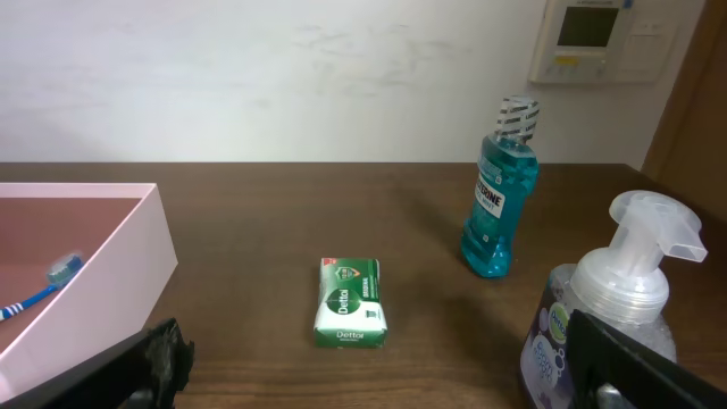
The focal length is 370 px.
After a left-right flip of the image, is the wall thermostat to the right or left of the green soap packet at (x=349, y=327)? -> Left
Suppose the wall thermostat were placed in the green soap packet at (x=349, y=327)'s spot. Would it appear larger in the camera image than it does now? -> Yes
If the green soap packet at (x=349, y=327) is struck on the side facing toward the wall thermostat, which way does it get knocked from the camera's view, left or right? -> Left
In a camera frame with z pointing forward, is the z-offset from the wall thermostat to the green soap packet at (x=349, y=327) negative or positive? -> Negative
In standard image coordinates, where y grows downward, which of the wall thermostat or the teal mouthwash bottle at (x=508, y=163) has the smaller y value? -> The wall thermostat
